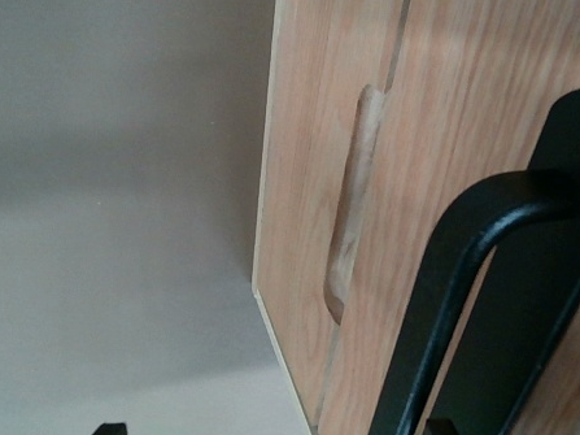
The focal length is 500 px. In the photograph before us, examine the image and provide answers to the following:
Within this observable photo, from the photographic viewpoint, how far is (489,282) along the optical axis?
143 millimetres

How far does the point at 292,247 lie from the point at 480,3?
208 mm

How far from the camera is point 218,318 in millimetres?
455

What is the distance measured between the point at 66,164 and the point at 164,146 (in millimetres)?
65

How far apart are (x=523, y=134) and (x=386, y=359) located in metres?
0.118

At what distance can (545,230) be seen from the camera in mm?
122

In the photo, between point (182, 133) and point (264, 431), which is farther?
point (264, 431)

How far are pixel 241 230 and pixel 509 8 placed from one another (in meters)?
0.301

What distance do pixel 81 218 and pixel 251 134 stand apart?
13.7 cm

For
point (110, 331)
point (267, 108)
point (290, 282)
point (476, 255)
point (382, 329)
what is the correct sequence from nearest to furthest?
1. point (476, 255)
2. point (382, 329)
3. point (290, 282)
4. point (267, 108)
5. point (110, 331)

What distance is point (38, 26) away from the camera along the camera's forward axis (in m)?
0.301

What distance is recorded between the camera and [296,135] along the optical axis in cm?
31.2

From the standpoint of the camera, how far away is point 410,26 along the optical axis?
0.183m

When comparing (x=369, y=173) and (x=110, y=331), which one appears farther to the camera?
(x=110, y=331)

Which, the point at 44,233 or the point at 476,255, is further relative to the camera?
the point at 44,233

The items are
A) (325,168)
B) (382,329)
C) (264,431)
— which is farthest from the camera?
(264,431)

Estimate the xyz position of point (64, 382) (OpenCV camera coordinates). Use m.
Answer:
(-0.199, 0.146, 0.443)

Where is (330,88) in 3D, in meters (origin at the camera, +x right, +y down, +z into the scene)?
(0.021, -0.065, 0.257)

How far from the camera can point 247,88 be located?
35.4cm

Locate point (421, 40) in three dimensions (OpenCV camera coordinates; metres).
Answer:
(0.046, -0.062, 0.177)

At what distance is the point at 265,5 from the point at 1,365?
35.0cm

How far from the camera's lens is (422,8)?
17.5 centimetres

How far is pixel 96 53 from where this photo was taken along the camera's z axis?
316 millimetres
